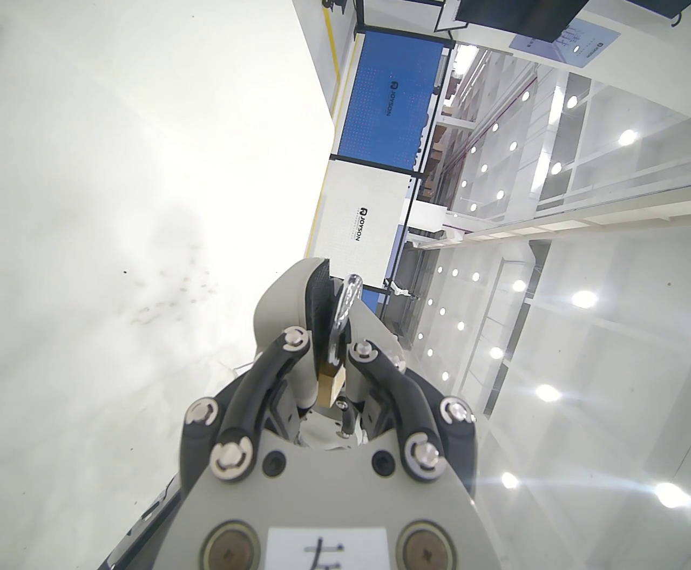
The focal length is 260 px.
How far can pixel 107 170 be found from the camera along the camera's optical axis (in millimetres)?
136

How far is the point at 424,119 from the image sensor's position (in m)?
2.800

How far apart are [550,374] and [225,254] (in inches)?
261.54

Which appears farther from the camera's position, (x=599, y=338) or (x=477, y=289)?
(x=477, y=289)

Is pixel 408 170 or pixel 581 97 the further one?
pixel 581 97

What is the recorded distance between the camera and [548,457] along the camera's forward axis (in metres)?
4.526

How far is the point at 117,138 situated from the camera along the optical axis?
13.6 cm

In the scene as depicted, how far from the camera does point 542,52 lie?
224.0cm

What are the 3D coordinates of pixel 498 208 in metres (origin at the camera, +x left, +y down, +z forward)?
(-4.007, -1.904, 6.244)

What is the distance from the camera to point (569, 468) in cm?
416.1

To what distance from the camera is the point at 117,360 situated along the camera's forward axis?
183 mm

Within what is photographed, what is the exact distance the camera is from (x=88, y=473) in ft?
0.599

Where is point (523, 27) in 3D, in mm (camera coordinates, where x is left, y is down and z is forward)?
(-1357, -1857, 1654)

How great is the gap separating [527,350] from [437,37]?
591.8 centimetres

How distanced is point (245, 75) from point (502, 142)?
8.118m

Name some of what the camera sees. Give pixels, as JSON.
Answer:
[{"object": "silver shackle", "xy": [346, 307]}]

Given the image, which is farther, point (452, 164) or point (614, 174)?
point (452, 164)

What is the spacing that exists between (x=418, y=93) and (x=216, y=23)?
11.066 feet
